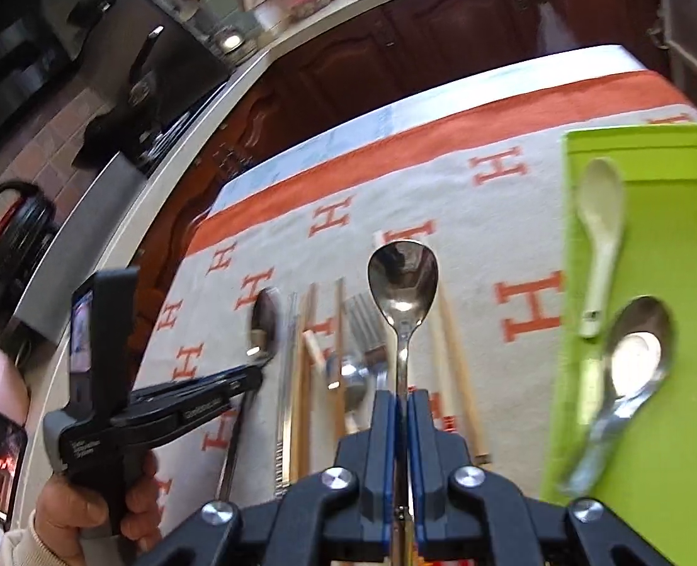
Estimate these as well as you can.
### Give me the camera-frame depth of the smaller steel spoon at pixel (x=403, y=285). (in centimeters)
13.9 centimetres

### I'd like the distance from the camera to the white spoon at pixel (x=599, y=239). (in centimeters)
19.8 centimetres

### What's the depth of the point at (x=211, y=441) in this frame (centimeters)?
30.3 centimetres

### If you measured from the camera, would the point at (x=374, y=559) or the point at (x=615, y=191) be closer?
the point at (x=374, y=559)

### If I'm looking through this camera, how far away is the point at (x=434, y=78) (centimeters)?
94.6 centimetres

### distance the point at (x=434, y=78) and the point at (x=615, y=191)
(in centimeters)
90.7 centimetres

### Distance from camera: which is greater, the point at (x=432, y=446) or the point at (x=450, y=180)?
the point at (x=450, y=180)

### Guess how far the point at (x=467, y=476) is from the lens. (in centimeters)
7.4 centimetres

